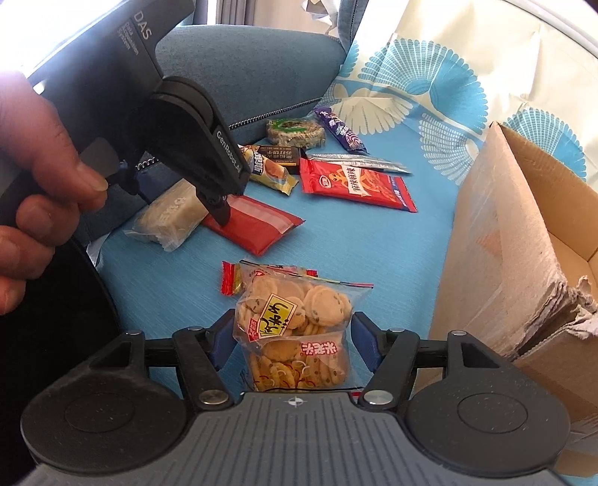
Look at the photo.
> Find the depth of point (237, 372).
1: 0.032 metres
2: 0.299 metres
3: 0.142 metres
4: 0.068 metres
3: 0.142 metres
> If you measured from the camera, would point (457, 104) or point (113, 326) be closer?
1: point (457, 104)
2: point (113, 326)
2: point (113, 326)
> Which is farther away in this picture, point (376, 437) or point (212, 274)?
1: point (212, 274)
2: point (376, 437)
1: point (212, 274)
> the depth at point (363, 108)?
1: 0.075 metres
2: 0.136 metres
3: 0.245 metres
4: 0.442 metres
4: 0.442 metres
